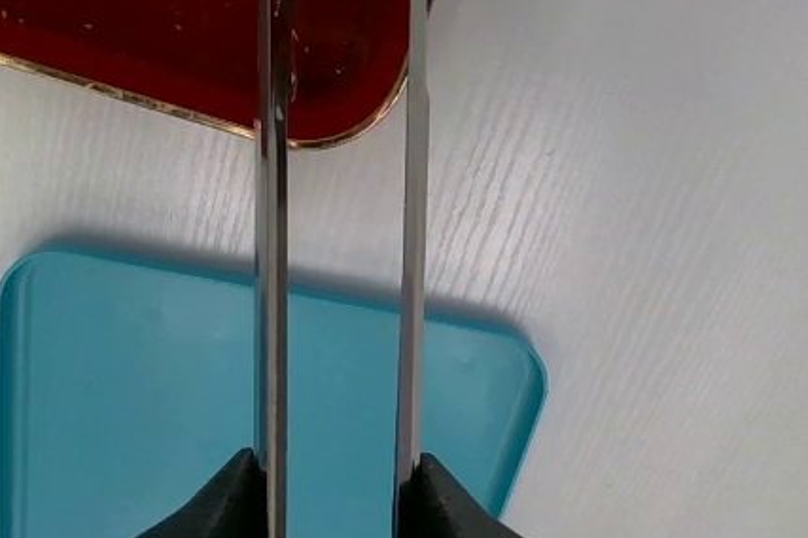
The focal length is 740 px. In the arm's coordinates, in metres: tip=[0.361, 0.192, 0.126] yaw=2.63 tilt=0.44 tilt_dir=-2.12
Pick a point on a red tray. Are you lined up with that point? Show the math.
Red tray: at (133, 10)
Where the gripper would land: (336, 292)
Offset right in the picture ≈ -0.057 m
Offset up in the picture ≈ 0.085 m
Picture right, in the arm's axes = (cos(yaw), sin(yaw)) = (cos(2.63), sin(2.63)) = (-0.872, 0.490)
Picture up, in the arm's axes = (-sin(yaw), cos(yaw)) = (-0.490, -0.872)
Move = offset right × picture right + offset up × picture up = -0.057 × (-0.872, 0.490) + 0.085 × (-0.490, -0.872) = (0.008, -0.102) m
Target = tip + move = (0.361, 0.192) + (0.008, -0.102) = (0.369, 0.090) m
Distance to move = √(0.008² + (-0.102)²) = 0.102 m
Lined up (within 0.02 m)? 0.102 ≥ 0.02, so no
